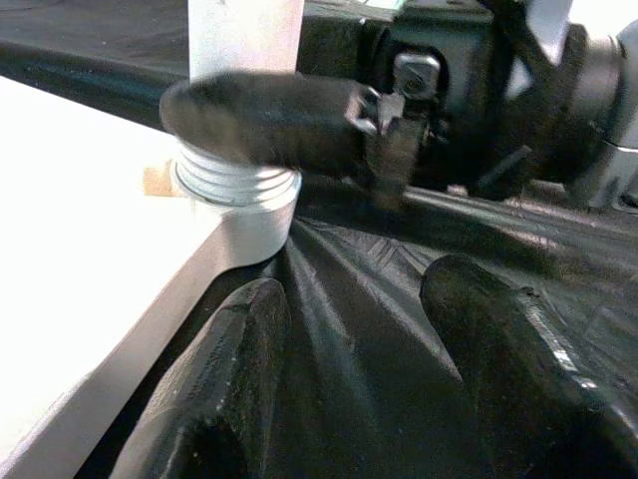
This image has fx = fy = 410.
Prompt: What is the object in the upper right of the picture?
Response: It is part of a robot arm, mostly black with some grey.

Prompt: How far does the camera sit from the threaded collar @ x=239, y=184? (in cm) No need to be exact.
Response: Around 14 centimetres.

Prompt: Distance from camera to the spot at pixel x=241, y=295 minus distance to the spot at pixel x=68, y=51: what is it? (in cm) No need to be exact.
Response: Around -19 centimetres.

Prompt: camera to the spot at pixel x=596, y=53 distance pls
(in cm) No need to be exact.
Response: Around 10 centimetres.

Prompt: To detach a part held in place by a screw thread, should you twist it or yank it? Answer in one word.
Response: Twist

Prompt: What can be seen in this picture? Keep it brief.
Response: White panel, white post, ridged collar, black sheeting, robot arm, gripper fingers

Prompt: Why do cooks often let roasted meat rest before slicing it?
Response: Resting helps the meat hold on to its juices when it is cut.

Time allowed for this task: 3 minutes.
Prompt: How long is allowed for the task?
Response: 3 minutes

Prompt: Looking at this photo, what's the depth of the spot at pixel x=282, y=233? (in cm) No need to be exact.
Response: Around 18 centimetres.

